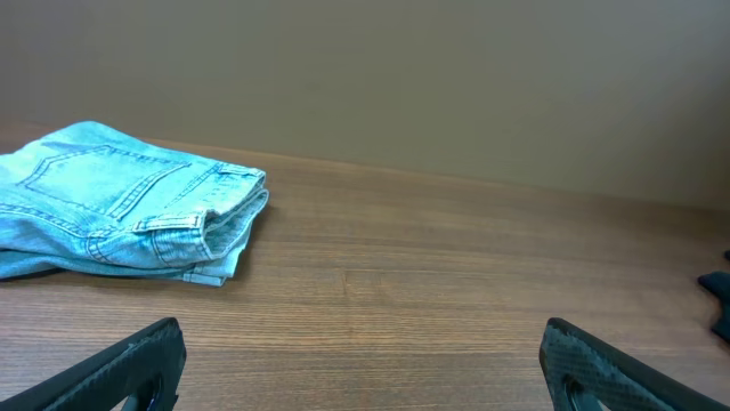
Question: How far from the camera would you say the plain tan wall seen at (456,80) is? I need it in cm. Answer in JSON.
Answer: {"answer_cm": 57.5}

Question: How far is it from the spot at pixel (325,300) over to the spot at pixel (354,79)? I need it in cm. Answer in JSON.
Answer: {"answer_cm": 34.8}

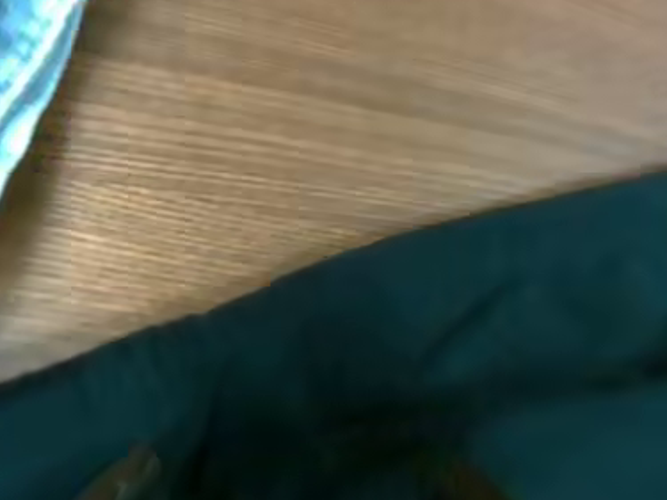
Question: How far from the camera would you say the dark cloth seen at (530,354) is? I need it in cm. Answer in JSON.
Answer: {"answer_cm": 20.2}

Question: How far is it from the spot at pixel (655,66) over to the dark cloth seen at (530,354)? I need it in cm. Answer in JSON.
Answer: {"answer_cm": 14.8}

